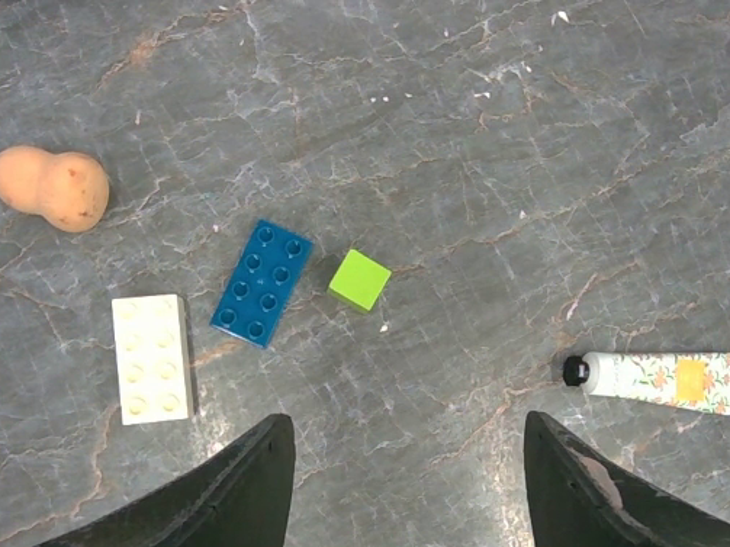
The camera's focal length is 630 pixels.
Question: If you're looking at the cream tube in the image and want to look at the green brick at (360, 279) next, which way do you shift your gaze, left or right?
Answer: Left.

Question: If the green brick at (360, 279) were nudged slightly to the left from the camera's view, would the green brick at (360, 279) and the cream tube end up further apart or closer together?
Answer: Further apart.

Question: After rotating the image 180 degrees, would the cream tube be shown higher than the green brick at (360, 279)?
Answer: Yes.

